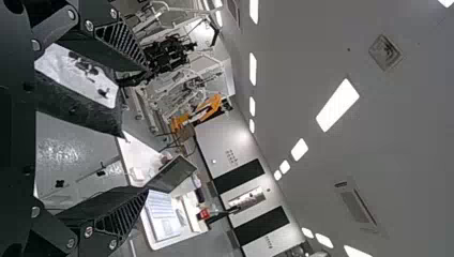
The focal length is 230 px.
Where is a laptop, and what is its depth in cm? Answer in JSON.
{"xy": [177, 170], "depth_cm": 122.0}
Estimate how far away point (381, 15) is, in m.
1.872
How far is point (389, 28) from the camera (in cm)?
185.8
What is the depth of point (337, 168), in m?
3.845
